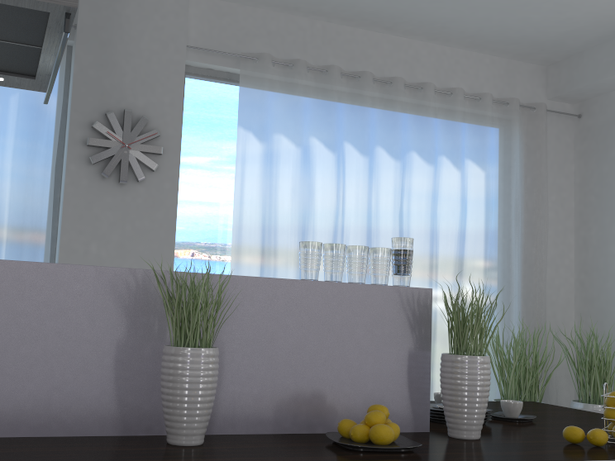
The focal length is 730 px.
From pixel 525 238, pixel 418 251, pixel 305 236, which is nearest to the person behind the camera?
pixel 305 236

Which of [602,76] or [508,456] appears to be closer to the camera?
[508,456]

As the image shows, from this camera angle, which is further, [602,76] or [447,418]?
[602,76]

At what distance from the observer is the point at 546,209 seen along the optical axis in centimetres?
636

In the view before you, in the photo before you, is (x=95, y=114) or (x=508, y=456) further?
(x=95, y=114)

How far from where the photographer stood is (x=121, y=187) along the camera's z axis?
484cm

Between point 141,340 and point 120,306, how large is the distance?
0.11 meters

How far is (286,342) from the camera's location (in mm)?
2140

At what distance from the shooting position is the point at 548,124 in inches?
259

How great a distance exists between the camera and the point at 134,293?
77.6 inches

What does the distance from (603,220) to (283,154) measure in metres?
2.82

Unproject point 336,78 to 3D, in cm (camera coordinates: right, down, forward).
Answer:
(22, -116, 562)

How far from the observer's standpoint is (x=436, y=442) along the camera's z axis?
2108mm

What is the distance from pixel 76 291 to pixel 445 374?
1.10m

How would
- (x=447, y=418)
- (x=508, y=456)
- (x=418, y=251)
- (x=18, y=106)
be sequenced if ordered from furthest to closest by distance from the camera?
(x=418, y=251), (x=18, y=106), (x=447, y=418), (x=508, y=456)

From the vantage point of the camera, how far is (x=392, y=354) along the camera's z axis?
2279 millimetres

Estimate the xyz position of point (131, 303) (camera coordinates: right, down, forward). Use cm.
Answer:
(-48, 20, 197)

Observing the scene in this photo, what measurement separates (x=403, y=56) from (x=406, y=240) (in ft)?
13.0

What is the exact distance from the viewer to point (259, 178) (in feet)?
17.4

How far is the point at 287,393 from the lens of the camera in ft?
6.98

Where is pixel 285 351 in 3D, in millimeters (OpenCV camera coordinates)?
(-64, 353, 2136)

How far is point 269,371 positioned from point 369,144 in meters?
3.78

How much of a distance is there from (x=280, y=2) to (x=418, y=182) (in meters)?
1.75
